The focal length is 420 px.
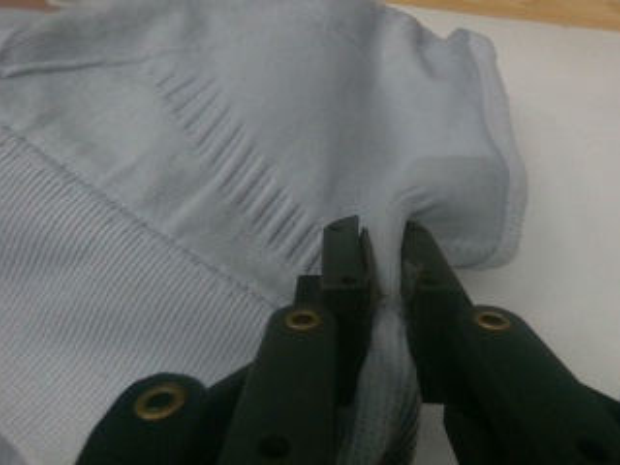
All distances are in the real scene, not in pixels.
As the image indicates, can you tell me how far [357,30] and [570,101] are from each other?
0.148 metres

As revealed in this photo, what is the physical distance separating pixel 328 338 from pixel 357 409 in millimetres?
20

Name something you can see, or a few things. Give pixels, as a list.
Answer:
- knit (212,154)

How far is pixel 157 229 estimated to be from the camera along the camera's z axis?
5.53 inches

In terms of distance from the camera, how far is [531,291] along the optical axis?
181 millimetres

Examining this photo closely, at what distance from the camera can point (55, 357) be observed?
0.391ft

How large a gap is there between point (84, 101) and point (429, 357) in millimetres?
168

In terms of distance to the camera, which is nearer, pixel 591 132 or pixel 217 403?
pixel 217 403

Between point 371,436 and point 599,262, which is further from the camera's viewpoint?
point 599,262

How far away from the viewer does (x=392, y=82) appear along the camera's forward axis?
190mm

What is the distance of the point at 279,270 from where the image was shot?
0.461ft

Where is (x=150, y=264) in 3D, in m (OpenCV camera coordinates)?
(-0.048, 0.010, 0.130)

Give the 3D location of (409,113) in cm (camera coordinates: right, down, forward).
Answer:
(4.3, -5.1, 17.7)

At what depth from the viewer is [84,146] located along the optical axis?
0.537 ft

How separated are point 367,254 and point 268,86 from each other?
0.115m

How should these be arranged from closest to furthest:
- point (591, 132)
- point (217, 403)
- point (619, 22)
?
1. point (217, 403)
2. point (591, 132)
3. point (619, 22)

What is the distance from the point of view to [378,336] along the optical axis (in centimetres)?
8.5

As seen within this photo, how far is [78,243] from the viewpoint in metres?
0.136
